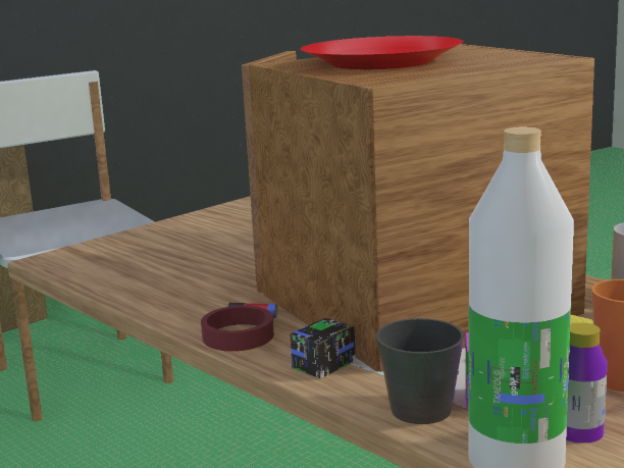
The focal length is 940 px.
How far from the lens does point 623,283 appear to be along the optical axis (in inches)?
40.37

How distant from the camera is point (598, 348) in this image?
89.3 cm

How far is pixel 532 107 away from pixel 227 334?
0.449 metres

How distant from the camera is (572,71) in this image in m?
1.101

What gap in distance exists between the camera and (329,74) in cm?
109.7

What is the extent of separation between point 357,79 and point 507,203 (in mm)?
324

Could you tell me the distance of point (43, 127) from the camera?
2.703 m

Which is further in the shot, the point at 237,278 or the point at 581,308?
the point at 237,278

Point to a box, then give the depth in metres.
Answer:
(322, 348), 1.054 metres

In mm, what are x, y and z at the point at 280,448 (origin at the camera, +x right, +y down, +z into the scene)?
(-76, 523, 2297)

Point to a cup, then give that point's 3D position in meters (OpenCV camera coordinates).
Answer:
(420, 372), at (0.107, 0.136, 0.927)

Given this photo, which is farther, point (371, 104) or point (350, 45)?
point (350, 45)

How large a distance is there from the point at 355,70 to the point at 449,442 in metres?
0.452

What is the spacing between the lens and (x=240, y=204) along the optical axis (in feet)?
5.899

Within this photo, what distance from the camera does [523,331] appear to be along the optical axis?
2.633 ft

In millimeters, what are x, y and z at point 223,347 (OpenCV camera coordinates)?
(-108, 138, 1147)

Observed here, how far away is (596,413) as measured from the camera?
0.901 meters

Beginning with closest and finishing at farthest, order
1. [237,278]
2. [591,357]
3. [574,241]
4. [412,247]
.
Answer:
[591,357] → [412,247] → [574,241] → [237,278]

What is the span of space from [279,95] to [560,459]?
55.1 centimetres
